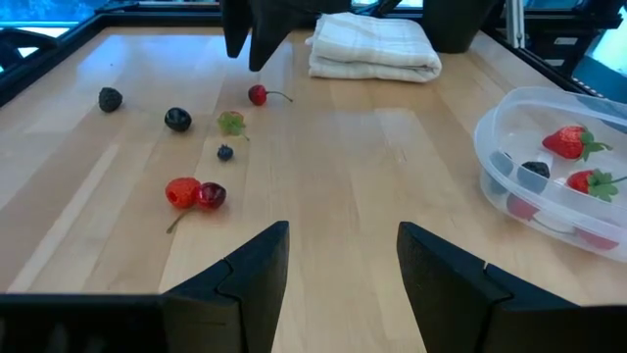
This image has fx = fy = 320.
Which is farther from the robot gripper's fingertips: the stem located at (x=183, y=214), or the white strip located at (x=57, y=231)? -> white strip
is the gripper right of the small dark berry located at (x=110, y=97)? -> yes
Is the small dark berry located at (x=110, y=97) farther from the camera than the white strip located at (x=57, y=231)? Answer farther if so, closer if not. -> farther
If the stem located at (x=183, y=214) stays put, which way does the red strawberry located at (x=571, y=142) go to reach it, right or left? -> left
Would the fingertips undershoot the red strawberry located at (x=571, y=142) if the gripper advanced 10 inches? -> no
Which way, up or down in the image, would the white strip located at (x=57, y=231) have to slide to end up at the red strawberry located at (x=571, y=142)? -> up
